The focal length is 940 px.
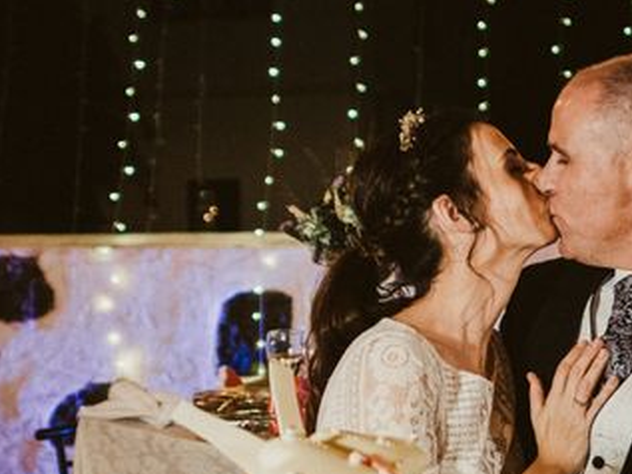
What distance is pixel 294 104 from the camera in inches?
234

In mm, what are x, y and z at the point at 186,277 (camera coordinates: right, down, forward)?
(-738, 242, 5530)

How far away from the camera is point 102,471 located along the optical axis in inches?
127

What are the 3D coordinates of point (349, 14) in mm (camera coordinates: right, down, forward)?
(221, -1373, 5970)

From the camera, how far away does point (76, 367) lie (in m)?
5.56

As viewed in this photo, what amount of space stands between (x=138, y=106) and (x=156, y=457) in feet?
11.0

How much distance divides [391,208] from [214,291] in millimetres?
3260

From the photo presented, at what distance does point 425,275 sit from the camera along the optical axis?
2335 millimetres

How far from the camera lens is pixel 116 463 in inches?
126

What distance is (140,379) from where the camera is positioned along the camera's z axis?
18.2ft

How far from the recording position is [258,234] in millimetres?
5478

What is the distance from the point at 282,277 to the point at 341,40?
1.57 metres

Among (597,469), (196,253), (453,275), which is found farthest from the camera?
(196,253)

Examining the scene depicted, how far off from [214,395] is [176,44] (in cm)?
285

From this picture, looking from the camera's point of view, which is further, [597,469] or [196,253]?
[196,253]

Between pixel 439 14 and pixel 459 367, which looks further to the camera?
pixel 439 14

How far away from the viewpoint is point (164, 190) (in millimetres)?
5989

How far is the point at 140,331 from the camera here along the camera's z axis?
5548 millimetres

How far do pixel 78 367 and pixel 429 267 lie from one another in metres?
3.69

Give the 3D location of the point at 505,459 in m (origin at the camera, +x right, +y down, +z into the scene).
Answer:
(0.43, 0.50, 2.05)

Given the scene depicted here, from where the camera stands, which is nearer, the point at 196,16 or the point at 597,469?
the point at 597,469

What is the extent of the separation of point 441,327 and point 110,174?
418 centimetres

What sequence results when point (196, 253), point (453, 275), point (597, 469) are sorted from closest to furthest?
point (597, 469) → point (453, 275) → point (196, 253)
